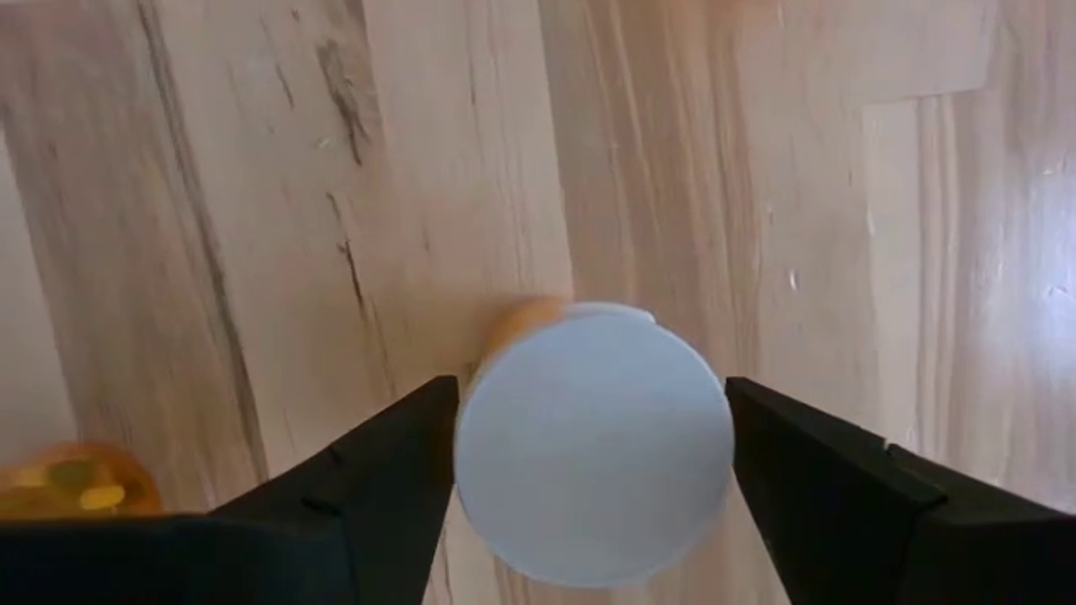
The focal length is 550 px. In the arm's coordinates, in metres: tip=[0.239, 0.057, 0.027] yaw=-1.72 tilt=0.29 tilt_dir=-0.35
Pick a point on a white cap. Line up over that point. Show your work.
White cap: at (596, 427)
Going straight down, the gripper lands at: (602, 397)
Offset right in the image ~ -0.004 m
Offset up in the image ~ 0.000 m
Image right, in the arm's axes = (cos(yaw), sin(yaw)) = (cos(-1.72), sin(-1.72)) = (-0.149, -0.989)
Image up, in the arm's axes = (-sin(yaw), cos(yaw)) = (0.989, -0.149)
Move = offset right * image right + offset up * image up = -0.004 * (-0.149, -0.989) + 0.000 * (0.989, -0.149) = (0.001, 0.004) m
New position = tip + move = (0.239, 0.057) + (0.001, 0.004) = (0.240, 0.061) m
Distance to move = sqrt(0.001**2 + 0.004**2) = 0.004 m
Already lined up (within 0.02 m)? 0.004 < 0.02, so yes
